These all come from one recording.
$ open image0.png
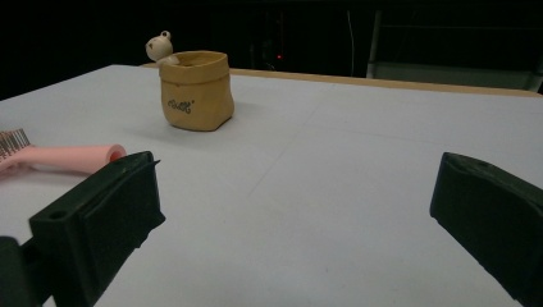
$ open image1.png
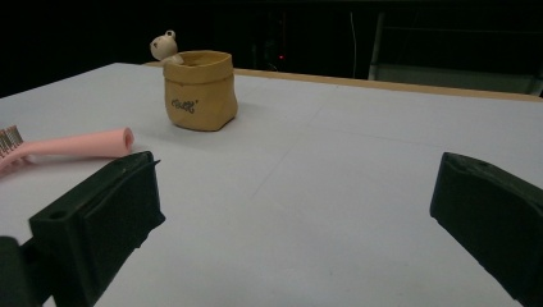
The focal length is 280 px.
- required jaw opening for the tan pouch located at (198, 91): 0.076 meters
